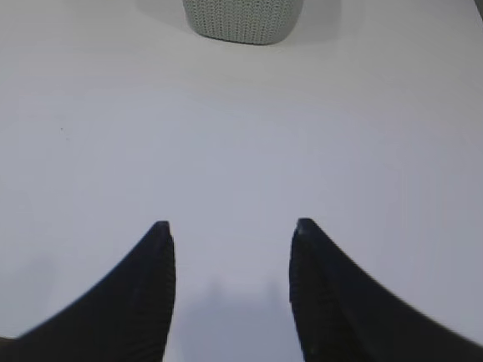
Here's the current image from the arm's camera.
(1) wrist view, fingers at the basket at 241,2, up or down?
Solution: up
(2) How far does the TCP still need to travel forward to reach the level of the basket at 241,2? [inches] Round it. Digits only.
Solution: 15
(3) Should the TCP slide left or right to align with the basket at 241,2?
Solution: right
